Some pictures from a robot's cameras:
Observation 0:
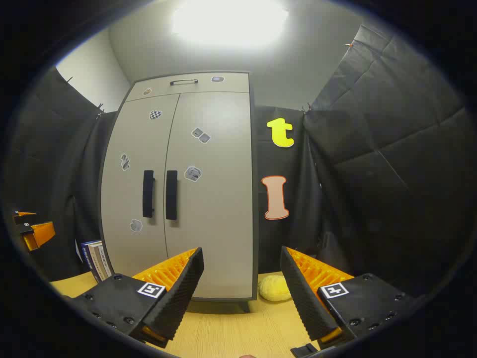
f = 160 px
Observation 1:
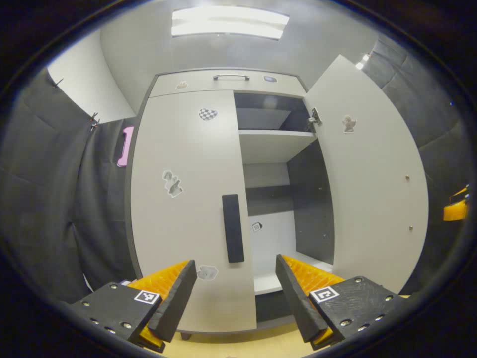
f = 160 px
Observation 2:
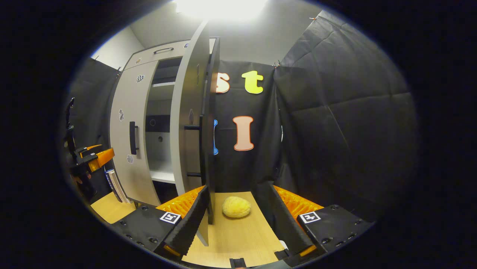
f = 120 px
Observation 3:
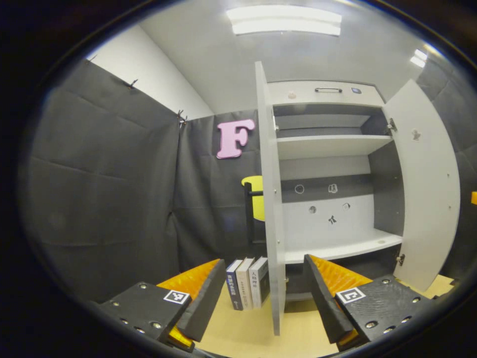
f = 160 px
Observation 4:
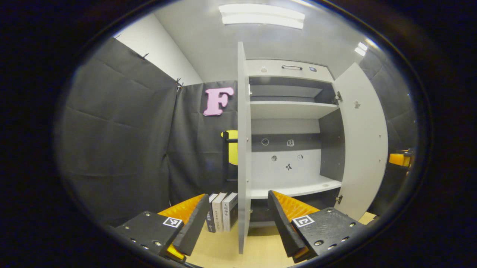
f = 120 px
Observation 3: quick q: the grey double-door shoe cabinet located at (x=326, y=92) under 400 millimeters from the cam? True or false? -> False.
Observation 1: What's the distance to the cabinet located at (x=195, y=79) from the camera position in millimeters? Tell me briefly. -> 417 millimeters, roughly.
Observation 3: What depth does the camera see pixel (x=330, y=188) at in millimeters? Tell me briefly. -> 742 millimeters, roughly.
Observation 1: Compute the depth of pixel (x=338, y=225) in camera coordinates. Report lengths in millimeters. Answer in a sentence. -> I'd say 357 millimeters.
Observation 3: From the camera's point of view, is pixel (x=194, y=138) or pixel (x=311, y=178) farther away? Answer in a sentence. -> The more distant is pixel (x=194, y=138).
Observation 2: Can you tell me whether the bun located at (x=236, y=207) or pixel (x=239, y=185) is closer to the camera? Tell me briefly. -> Going with the bun located at (x=236, y=207).
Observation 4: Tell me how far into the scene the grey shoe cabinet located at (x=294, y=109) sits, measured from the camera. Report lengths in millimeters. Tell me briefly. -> Roughly 622 millimeters from the viewpoint.
